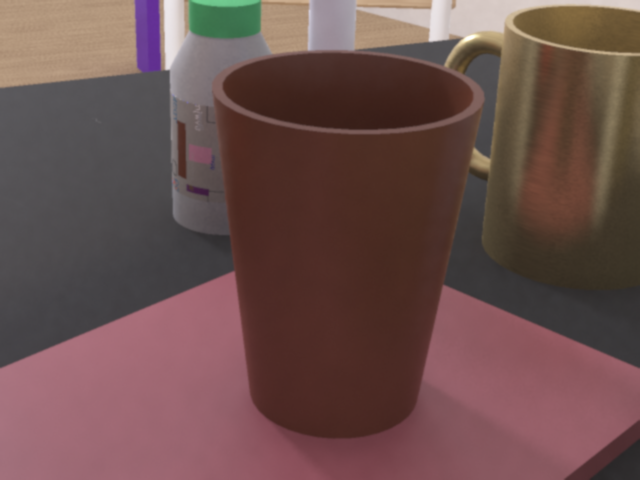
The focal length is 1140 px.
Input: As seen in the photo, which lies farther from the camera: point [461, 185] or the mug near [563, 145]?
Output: mug near [563, 145]
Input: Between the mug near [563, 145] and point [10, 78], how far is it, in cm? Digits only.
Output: 297.4
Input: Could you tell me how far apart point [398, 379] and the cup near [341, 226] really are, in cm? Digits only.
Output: 6.0
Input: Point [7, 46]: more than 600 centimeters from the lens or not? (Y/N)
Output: N
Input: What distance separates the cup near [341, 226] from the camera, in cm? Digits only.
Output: 30.2
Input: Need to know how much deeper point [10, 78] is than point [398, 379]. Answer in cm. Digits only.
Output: 287.6
